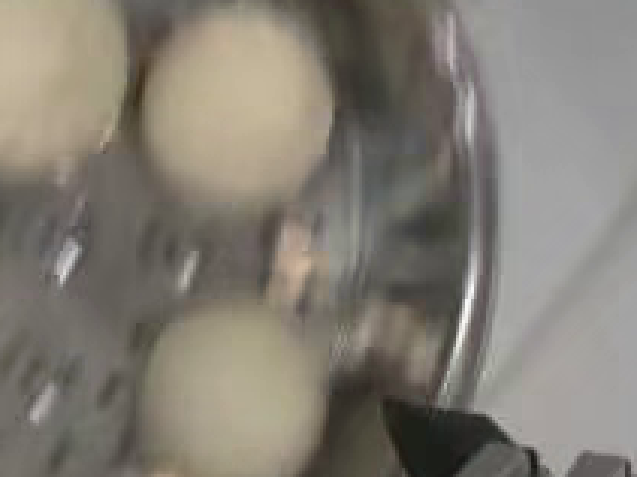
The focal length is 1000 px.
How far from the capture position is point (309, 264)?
405 millimetres

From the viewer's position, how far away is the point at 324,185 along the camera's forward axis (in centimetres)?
41.0

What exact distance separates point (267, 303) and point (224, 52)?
101 mm

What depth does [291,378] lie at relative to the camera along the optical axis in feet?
1.22

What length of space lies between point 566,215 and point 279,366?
418 mm

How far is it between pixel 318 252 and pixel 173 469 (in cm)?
10.4

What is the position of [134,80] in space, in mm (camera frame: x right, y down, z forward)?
(-68, -58, 359)

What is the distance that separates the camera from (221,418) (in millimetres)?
359

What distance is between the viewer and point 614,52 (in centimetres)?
76.3

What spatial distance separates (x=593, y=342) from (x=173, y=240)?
410mm

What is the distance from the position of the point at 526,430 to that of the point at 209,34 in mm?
407

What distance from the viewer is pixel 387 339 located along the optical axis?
0.40 m

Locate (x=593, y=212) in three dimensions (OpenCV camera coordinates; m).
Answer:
(0.192, -0.020, 0.758)

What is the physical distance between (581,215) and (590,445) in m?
0.18

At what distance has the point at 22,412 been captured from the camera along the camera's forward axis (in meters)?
0.34

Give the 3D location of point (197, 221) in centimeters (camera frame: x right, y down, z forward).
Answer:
(-4.7, -0.6, 37.5)

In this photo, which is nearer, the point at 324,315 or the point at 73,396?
the point at 73,396

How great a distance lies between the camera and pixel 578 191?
74.8 centimetres

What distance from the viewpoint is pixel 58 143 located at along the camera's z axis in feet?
1.02
